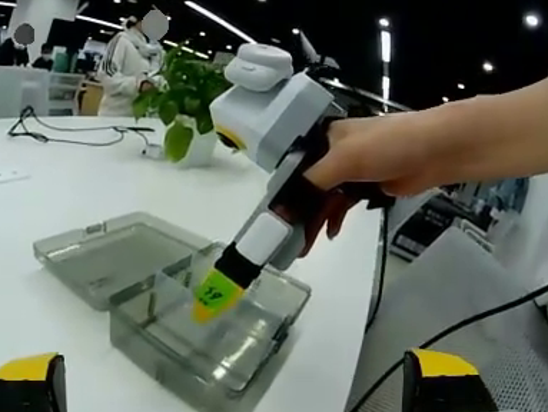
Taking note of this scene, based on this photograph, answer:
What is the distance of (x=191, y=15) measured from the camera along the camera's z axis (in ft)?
14.793

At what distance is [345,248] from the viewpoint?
1.876 feet

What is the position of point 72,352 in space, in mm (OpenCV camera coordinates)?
(-148, 110, 168)

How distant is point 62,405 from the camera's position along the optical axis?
0.063 meters

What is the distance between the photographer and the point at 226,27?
15.476 feet

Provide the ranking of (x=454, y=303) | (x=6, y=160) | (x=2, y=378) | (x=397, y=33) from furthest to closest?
(x=397, y=33) > (x=6, y=160) > (x=454, y=303) > (x=2, y=378)

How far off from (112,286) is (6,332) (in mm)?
103

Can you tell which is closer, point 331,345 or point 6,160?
point 331,345

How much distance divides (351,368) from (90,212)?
1.272 feet

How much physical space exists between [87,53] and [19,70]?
4.348m

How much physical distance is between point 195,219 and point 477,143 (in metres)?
0.405

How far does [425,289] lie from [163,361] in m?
0.295

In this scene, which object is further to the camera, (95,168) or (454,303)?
(95,168)

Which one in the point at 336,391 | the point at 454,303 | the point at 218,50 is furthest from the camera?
the point at 218,50

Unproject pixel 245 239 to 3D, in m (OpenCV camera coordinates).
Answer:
(-0.017, 0.020, 0.176)

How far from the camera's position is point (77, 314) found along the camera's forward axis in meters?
0.205

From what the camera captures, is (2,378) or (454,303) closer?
(2,378)

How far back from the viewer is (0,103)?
2.335 feet

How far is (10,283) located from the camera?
0.192 m

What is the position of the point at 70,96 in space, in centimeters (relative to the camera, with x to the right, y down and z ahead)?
(-205.5, -119.4, 246.6)

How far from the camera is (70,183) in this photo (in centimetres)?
43.0

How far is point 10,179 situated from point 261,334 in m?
0.468

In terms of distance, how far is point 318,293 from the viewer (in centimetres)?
38.1
